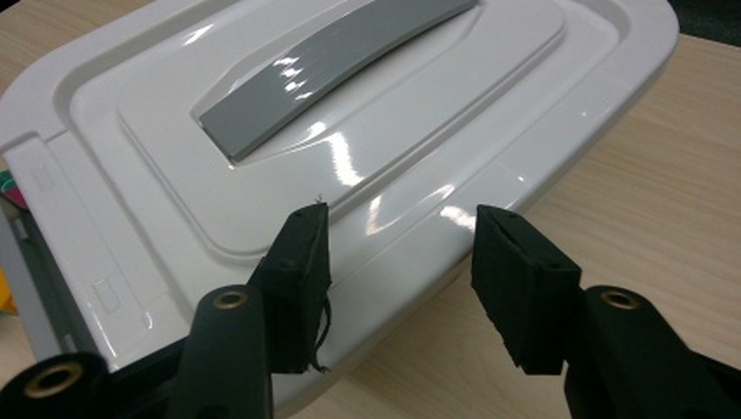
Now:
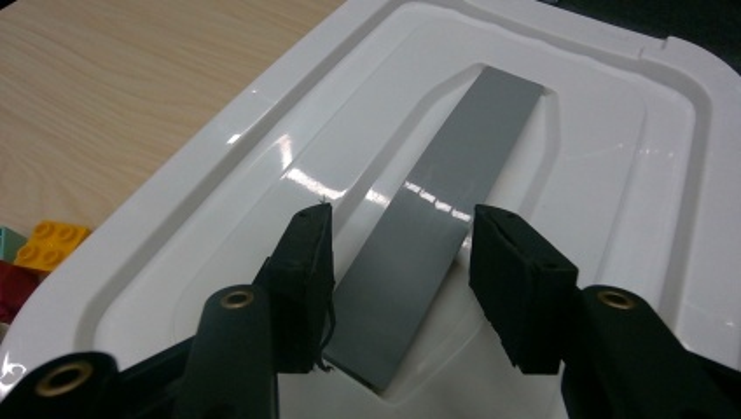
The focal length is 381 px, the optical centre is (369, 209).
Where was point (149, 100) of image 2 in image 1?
hidden
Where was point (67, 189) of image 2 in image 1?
hidden
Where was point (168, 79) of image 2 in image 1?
hidden
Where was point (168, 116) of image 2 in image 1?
hidden
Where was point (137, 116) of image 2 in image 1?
hidden
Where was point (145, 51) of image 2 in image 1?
hidden
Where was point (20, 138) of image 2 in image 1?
hidden
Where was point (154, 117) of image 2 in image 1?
hidden
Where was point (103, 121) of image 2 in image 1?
hidden
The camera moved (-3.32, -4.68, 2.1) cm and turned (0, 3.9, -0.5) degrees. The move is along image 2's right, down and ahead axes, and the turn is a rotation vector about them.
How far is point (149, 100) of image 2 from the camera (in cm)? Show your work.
In image 1: hidden, so can't triangulate
Depth by eye ≈ 32.4 cm
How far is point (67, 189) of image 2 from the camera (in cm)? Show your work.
In image 1: hidden, so can't triangulate
Depth by eye ≈ 27.9 cm
